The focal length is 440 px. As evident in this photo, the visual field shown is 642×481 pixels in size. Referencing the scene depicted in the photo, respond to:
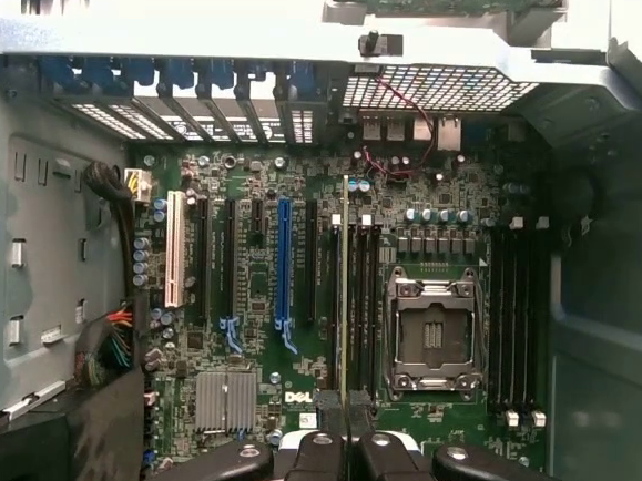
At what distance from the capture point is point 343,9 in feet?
1.048

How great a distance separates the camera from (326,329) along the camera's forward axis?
33.8 cm

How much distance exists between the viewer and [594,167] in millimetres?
289

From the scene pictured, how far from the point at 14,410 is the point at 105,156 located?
0.552 ft

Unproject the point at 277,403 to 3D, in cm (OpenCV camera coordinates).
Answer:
(-3.3, 12.6, 33.6)

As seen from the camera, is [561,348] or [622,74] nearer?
[622,74]

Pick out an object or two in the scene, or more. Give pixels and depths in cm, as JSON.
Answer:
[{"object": "motherboard", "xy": [263, 333], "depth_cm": 33.7}, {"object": "processor socket", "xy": [431, 337], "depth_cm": 33.7}]

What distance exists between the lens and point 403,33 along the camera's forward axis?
189mm

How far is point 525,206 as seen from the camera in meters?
0.341

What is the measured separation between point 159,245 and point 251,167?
93 millimetres

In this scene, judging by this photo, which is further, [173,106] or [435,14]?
[435,14]

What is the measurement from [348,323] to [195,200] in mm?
149

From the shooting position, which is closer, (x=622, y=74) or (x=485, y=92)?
(x=622, y=74)

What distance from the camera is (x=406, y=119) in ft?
1.050

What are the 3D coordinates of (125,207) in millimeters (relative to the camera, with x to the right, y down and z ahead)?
(-144, -24, 320)

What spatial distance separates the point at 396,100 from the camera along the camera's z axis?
28.7 cm

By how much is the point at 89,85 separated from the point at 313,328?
0.219m

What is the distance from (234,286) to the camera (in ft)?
1.089
